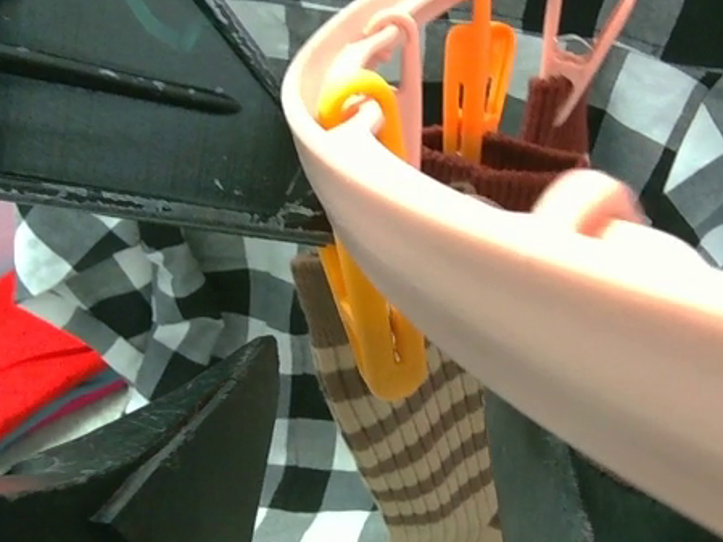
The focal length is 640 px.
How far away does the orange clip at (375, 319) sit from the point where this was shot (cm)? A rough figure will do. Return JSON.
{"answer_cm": 13}
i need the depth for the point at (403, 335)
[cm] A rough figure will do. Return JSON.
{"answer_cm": 14}
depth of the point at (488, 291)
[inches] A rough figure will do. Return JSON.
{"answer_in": 3}
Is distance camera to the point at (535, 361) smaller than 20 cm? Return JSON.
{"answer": true}
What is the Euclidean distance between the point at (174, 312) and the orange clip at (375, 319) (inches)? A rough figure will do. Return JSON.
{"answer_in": 13}
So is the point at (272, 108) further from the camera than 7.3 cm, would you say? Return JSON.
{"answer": true}
